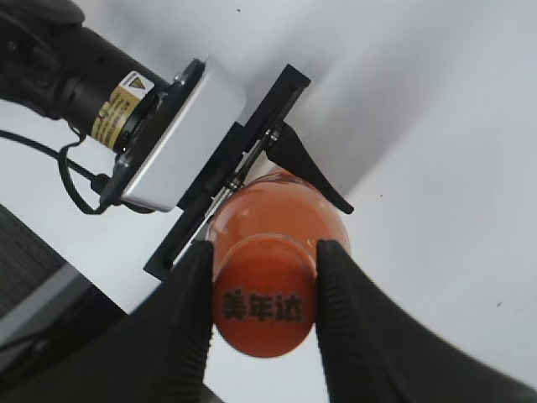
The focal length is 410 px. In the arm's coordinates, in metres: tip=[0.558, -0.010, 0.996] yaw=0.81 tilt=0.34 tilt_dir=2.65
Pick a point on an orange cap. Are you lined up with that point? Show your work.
Orange cap: at (264, 303)
Going straight down, the gripper lands at: (266, 273)
Error right in the picture ≈ 0.001 m
Error up in the picture ≈ -0.005 m
Picture right, in the arm's axes = (cos(yaw), sin(yaw)) = (cos(0.81), sin(0.81)) = (0.689, 0.724)
Picture up, in the arm's axes = (-sin(yaw), cos(yaw)) = (-0.724, 0.689)
Move = error right · picture right + error up · picture up = 0.001 · (0.689, 0.724) + (-0.005) · (-0.724, 0.689) = (0.004, -0.003) m
New position = tip + move = (0.558, -0.010) + (0.004, -0.003) = (0.562, -0.013) m
Distance to move = √(0.004² + (-0.003)²) = 0.005 m
Lined up (within 0.02 m)? 0.005 < 0.02, so yes
